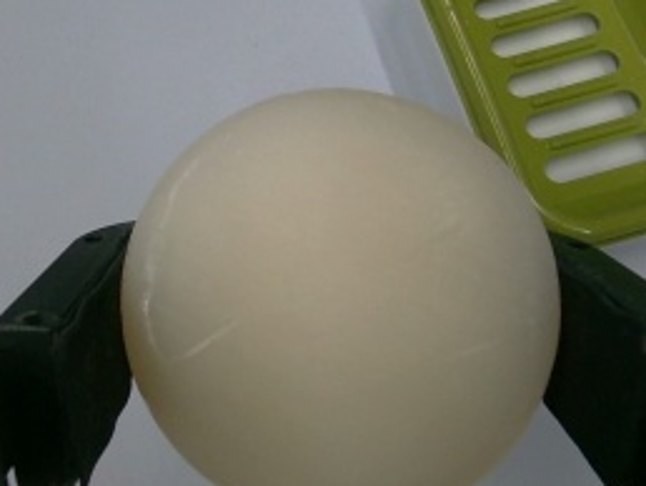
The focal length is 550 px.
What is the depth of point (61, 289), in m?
0.075
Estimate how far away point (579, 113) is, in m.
0.194
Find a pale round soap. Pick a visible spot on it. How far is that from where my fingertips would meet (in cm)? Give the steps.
Where the fingertips would meet: at (314, 257), depth ~ 11.2 cm
Pale round soap: at (341, 309), depth ~ 7.5 cm
Forward = object depth - fingertip depth = 7.5 - 11.2 = -3.7 cm
Right of the fingertips ~ 0.1 cm
Down from the fingertips ~ 0.4 cm
Distance = sqrt(forward**2 + right**2 + down**2) = sqrt((-3.7)**2 + 0.1**2 + 0.4**2) = 3.7 cm
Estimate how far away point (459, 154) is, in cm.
7.8
